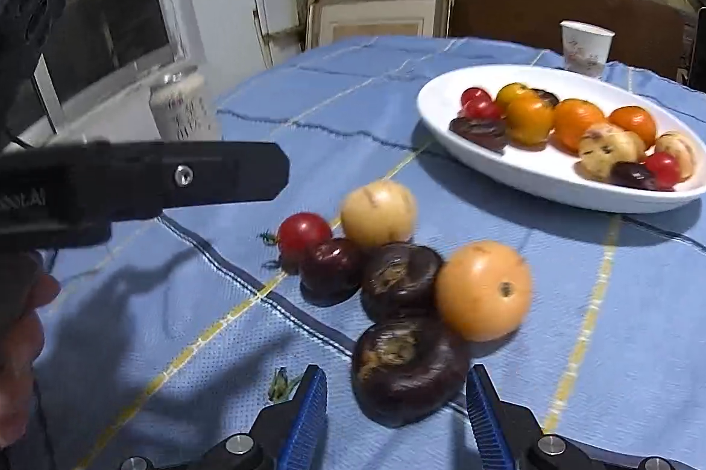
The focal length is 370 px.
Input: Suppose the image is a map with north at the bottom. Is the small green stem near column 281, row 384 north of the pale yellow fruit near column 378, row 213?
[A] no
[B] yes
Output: [B] yes
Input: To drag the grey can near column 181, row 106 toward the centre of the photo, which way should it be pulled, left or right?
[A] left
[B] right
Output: [B] right
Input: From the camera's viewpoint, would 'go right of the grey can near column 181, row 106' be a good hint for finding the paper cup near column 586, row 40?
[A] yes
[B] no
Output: [A] yes
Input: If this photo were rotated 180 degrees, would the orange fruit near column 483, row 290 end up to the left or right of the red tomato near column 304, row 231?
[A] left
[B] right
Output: [A] left
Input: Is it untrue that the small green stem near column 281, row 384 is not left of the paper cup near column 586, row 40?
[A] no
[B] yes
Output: [B] yes
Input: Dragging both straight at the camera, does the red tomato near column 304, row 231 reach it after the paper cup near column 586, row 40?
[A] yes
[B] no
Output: [B] no
